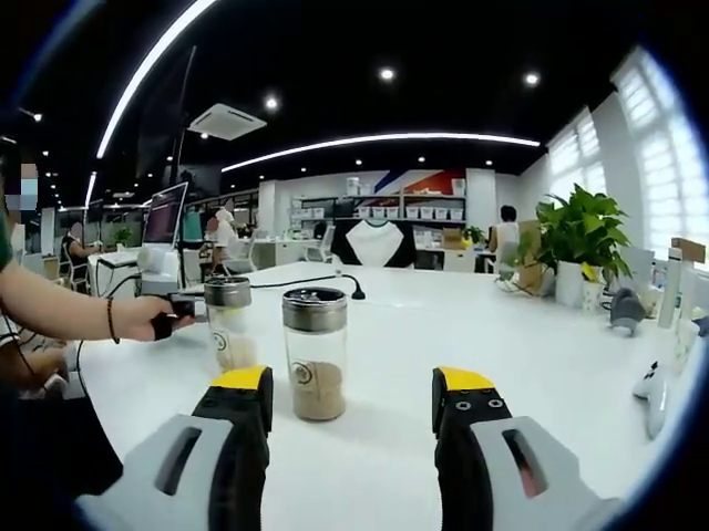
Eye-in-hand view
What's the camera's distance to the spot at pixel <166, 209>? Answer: about 65.7 cm
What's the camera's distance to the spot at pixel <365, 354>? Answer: about 32.2 cm
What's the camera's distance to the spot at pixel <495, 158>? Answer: about 414.8 cm
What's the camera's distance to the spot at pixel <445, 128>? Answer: about 330.6 cm
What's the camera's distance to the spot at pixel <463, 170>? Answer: about 457.3 cm
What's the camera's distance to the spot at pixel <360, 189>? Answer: about 521.9 cm
